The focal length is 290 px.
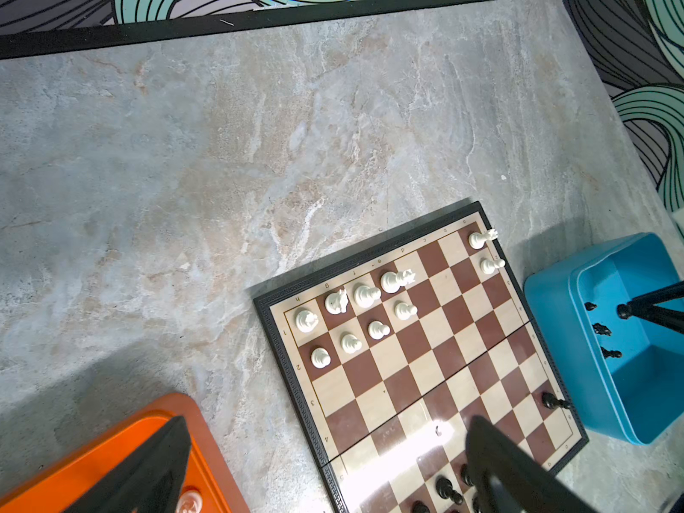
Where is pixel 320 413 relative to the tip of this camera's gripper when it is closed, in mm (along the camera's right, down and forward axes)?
(-13, 75, 156)

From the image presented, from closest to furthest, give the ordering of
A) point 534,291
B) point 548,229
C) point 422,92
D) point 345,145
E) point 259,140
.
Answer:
point 259,140 < point 345,145 < point 534,291 < point 422,92 < point 548,229

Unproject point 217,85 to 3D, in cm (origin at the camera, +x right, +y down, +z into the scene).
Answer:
(-13.0, -16.6, 29.7)

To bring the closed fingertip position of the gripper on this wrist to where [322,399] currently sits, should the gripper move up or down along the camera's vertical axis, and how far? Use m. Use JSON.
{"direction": "down", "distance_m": 0.065}

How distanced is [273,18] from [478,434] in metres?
0.428

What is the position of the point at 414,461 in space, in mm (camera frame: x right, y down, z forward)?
(66, 178, 268)

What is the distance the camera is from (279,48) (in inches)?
13.05

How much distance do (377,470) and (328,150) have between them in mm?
301

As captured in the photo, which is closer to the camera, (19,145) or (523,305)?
(19,145)

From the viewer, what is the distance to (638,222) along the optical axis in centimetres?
48.6

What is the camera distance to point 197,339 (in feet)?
0.797

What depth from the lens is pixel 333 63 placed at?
0.352m

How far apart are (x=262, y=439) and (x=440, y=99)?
426mm

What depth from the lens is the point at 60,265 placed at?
0.221 metres

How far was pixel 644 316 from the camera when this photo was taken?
353mm

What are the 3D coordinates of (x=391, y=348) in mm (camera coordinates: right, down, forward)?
(47, 85, 284)

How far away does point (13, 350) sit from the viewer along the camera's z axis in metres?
0.201

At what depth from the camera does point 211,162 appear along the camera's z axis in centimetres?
27.9

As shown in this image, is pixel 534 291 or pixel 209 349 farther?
pixel 534 291

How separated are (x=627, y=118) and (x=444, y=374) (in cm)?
63.1

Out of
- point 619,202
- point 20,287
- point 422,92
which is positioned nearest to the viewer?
point 20,287

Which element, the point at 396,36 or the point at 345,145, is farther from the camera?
the point at 396,36

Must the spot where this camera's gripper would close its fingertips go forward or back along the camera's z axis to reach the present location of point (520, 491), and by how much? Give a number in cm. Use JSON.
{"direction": "back", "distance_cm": 2.3}

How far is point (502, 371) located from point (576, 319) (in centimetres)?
9.5

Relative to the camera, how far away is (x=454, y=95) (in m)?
0.409

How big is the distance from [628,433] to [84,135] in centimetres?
59.5

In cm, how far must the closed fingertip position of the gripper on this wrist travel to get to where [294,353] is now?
16.6
